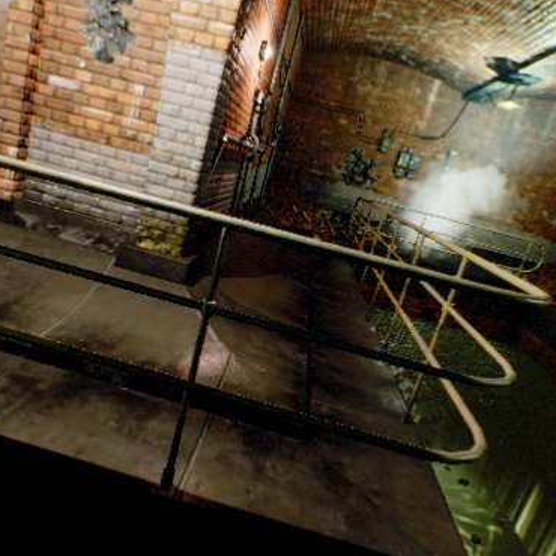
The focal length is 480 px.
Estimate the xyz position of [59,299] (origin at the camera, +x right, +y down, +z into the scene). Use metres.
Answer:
(-1.70, 0.17, 3.60)

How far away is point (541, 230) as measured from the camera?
1378cm

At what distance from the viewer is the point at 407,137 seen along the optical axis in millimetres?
13481

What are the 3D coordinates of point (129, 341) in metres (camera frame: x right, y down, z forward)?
(-1.06, 0.46, 3.34)

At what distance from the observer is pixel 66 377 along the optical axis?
291cm

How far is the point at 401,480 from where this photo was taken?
2.87m

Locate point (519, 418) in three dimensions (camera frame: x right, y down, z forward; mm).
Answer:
(5350, 3164, 11082)

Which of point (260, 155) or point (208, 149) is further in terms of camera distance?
point (260, 155)

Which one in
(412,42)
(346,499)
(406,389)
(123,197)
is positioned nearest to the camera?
(123,197)

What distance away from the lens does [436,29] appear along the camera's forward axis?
977cm

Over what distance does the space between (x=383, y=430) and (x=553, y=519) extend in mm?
7807

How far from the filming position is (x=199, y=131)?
387 cm

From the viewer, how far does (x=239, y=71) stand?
5447mm

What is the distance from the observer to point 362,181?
1379 cm

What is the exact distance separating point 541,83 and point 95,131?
10.3 metres

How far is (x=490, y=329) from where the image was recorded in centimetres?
1217

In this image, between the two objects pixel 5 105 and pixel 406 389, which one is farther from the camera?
pixel 406 389

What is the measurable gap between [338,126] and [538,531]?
409 inches

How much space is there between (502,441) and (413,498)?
1013cm

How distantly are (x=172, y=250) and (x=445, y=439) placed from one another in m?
11.2

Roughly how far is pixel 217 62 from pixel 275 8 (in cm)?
368

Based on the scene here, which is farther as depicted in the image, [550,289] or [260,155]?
[550,289]

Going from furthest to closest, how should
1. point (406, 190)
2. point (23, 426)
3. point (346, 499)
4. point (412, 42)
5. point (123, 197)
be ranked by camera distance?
point (406, 190), point (412, 42), point (346, 499), point (23, 426), point (123, 197)
